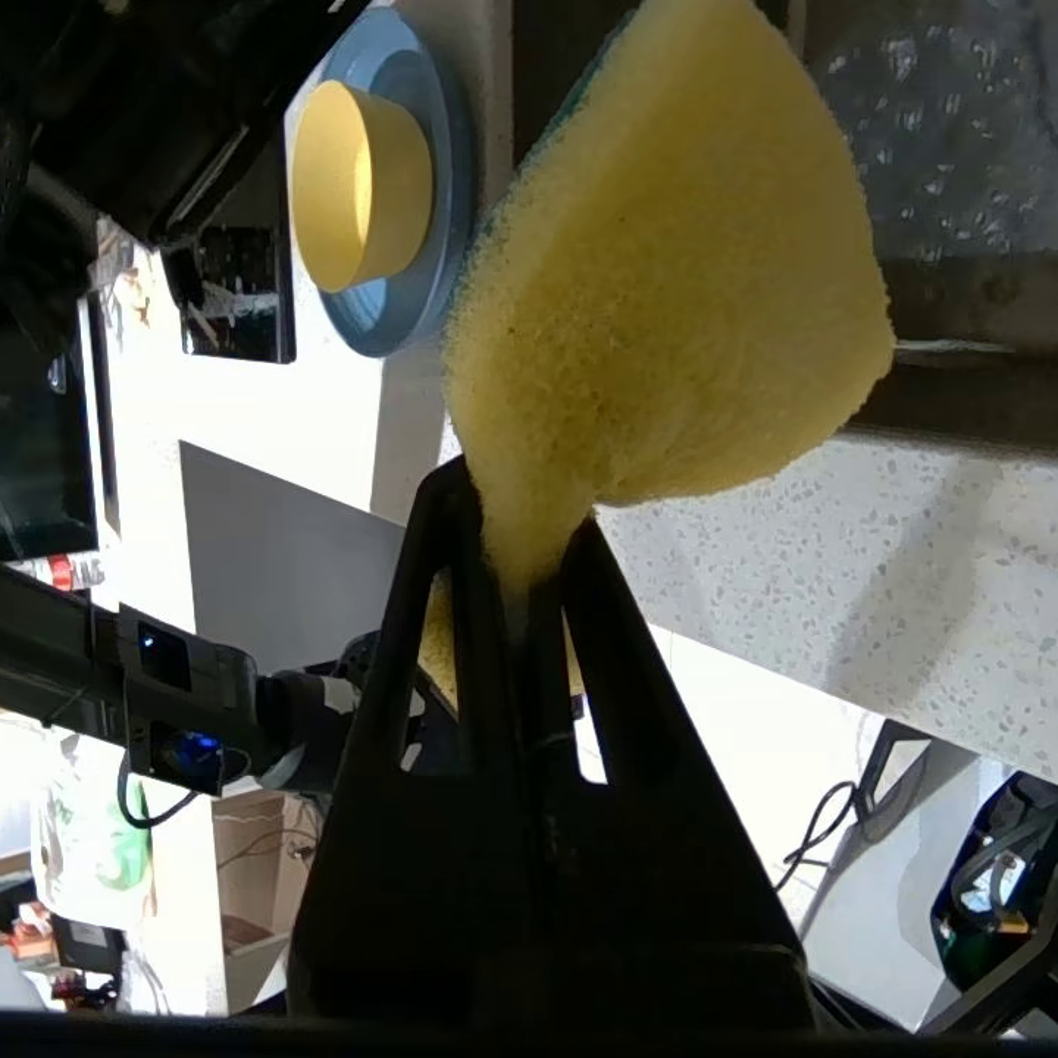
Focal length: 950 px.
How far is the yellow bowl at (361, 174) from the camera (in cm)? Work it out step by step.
Actual size ≈ 10.5 cm
Edge pixels: (361, 91), (361, 282)
Apparent size = 282 − 91 = 191 px
Distance = focal length × actual size / apparent size = 950 × 10.5 / 191 = 52.2 cm
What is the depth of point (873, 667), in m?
0.34
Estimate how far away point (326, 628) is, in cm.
141.6
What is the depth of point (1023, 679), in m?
0.29
